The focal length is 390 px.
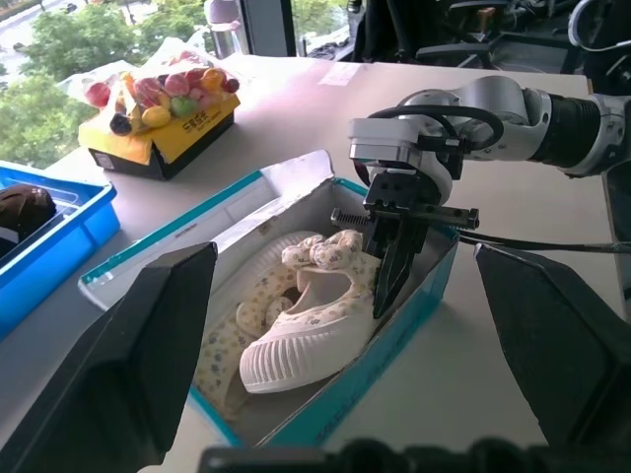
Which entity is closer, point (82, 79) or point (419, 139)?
point (419, 139)

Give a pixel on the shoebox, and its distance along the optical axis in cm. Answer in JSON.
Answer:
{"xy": [394, 336], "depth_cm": 26.9}

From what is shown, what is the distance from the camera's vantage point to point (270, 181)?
38.8cm

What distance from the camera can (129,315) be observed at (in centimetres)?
6.6

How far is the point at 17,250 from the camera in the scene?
15.27 inches

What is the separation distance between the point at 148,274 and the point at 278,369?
0.167 meters

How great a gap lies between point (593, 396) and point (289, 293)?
246 millimetres

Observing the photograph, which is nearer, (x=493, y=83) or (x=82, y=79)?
(x=493, y=83)

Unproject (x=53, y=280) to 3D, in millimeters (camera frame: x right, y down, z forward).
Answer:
(-257, 40, 387)

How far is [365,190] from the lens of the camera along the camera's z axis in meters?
0.327

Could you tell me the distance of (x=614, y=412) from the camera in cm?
6.1

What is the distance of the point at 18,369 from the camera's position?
33.3 cm

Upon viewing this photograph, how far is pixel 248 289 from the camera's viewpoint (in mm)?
295

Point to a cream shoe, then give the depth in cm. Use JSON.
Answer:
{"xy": [315, 326], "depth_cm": 23.5}

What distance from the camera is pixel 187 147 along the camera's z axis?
0.521 meters

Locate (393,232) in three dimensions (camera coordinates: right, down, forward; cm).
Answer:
(5.6, -0.6, 27.1)

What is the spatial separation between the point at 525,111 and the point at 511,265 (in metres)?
0.262

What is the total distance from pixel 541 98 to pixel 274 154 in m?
0.337
